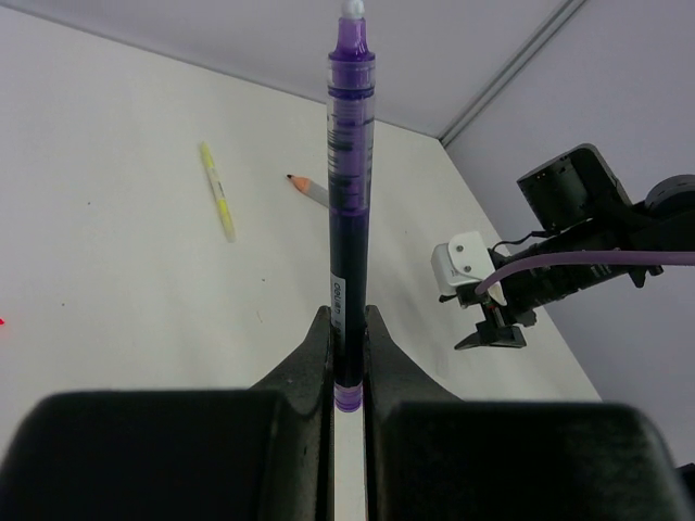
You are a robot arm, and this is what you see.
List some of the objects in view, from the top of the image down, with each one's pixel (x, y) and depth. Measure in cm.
1. yellow highlighter: [207, 161]; 49.1 cm
2. gray pencil: [316, 192]; 57.3 cm

